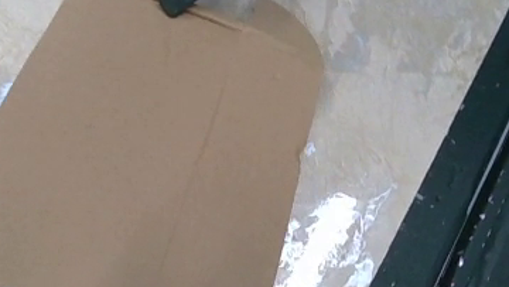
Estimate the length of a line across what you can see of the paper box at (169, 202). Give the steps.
True span ≈ 15.2 cm
Endpoints: (0, 107), (277, 263)
Apparent span = √((277 − 0)² + (263 − 107)²) = 318 px
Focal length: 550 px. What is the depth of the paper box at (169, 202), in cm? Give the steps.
Depth = focal length × true span ÷ apparent span = 550 × 15.2 ÷ 318 = 26.3 cm
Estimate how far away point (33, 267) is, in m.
0.241
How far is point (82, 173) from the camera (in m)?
0.257
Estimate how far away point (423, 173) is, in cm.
34.5
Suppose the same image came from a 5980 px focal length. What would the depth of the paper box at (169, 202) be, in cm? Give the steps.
Depth = focal length × true span ÷ apparent span = 5980 × 15.2 ÷ 318 = 285.8 cm
